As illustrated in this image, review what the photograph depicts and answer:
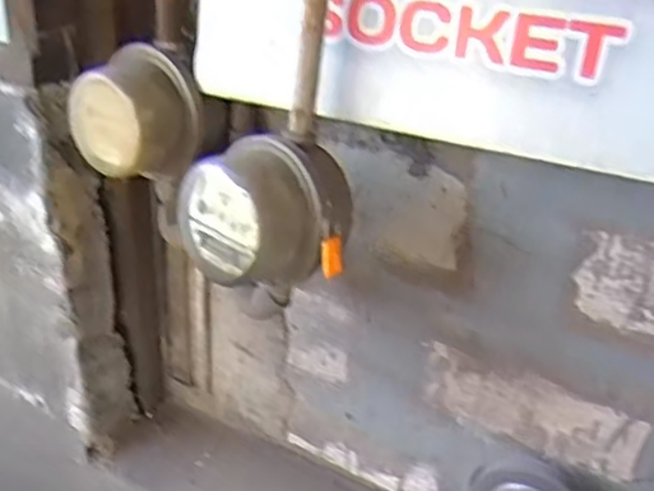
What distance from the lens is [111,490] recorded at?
126.1cm

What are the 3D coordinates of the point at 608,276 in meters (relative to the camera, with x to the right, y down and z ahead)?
(0.328, 0.036, 0.908)

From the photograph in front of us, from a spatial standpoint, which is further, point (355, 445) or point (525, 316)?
point (355, 445)

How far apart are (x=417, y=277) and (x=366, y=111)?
251mm

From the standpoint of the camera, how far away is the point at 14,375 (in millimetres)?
1282

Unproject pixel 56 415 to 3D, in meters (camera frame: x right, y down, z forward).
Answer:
(-0.446, 0.280, 1.258)

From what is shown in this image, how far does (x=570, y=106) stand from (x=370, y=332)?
46.1 centimetres

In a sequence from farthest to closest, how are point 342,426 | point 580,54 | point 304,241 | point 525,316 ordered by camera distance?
point 342,426
point 525,316
point 304,241
point 580,54

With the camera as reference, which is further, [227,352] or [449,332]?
[227,352]

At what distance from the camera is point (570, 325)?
37.50 inches

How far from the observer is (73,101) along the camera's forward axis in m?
0.99

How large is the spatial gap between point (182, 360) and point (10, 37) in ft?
1.89

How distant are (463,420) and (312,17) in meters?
0.59

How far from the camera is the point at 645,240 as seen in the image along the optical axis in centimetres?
86.7

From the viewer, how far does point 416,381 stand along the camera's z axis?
110.5 centimetres

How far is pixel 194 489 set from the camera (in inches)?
48.24

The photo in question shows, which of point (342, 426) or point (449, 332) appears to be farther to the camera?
point (342, 426)

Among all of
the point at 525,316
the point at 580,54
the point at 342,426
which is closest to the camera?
the point at 580,54

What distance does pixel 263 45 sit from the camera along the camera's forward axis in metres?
0.90

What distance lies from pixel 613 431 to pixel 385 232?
1.246 feet

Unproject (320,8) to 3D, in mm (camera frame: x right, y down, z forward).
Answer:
(-7, -255, 836)

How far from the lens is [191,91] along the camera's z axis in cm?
97.1

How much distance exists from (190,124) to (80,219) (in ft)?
0.83
